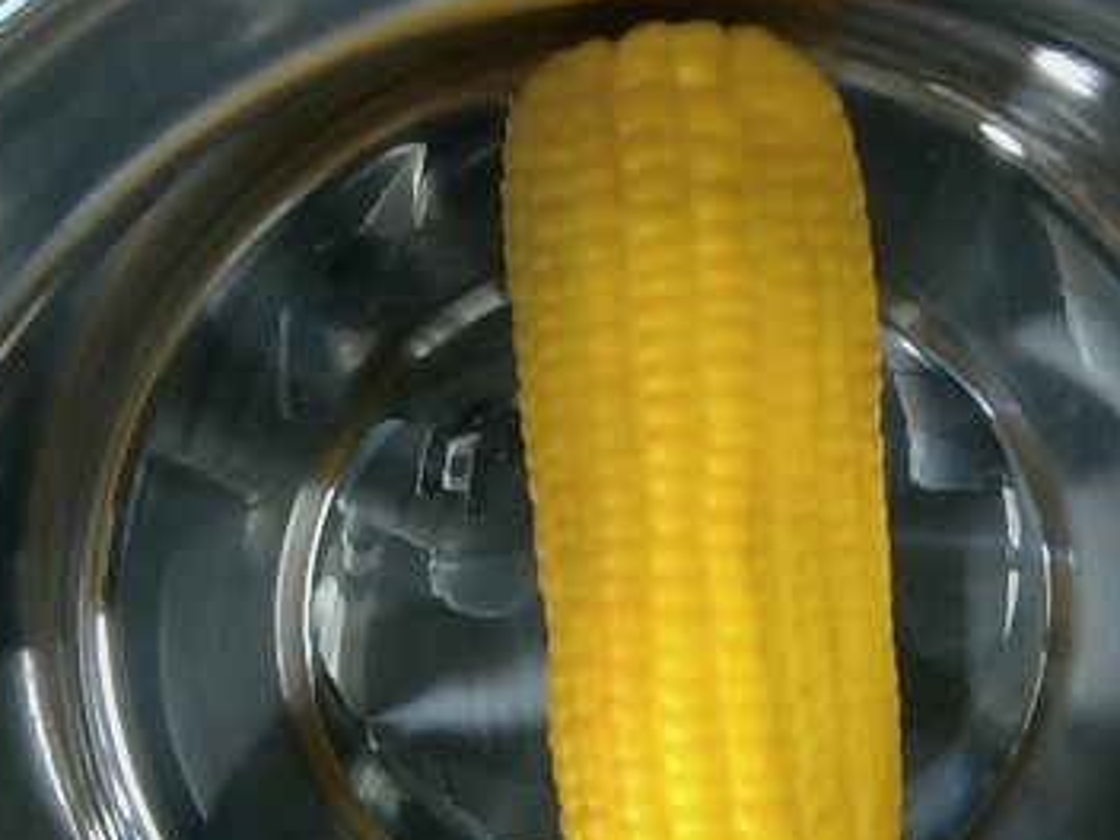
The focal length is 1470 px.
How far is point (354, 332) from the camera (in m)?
0.232
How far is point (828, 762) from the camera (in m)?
0.185
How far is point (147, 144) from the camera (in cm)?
15.0
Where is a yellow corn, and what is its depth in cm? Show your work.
Pixel: (682, 182)
Edge pixels: (548, 612), (884, 581)
Size in the image = √((884 − 548)² + (612 − 581)²) = 337 px
Real size ≈ 4.3 cm
Depth = focal length × real size / size in the image = 1470 × 4.3 / 337 = 18.8 cm
